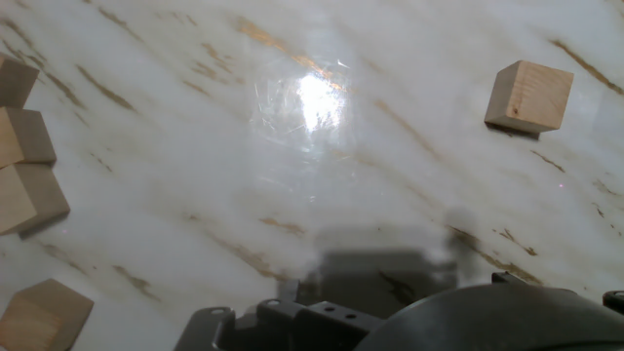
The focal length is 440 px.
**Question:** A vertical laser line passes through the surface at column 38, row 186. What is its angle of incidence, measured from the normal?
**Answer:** about 89°

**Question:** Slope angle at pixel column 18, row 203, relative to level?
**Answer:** about 1°

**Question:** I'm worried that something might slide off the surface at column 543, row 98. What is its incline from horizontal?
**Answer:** about 2°

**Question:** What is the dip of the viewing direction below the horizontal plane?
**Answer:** about 88°

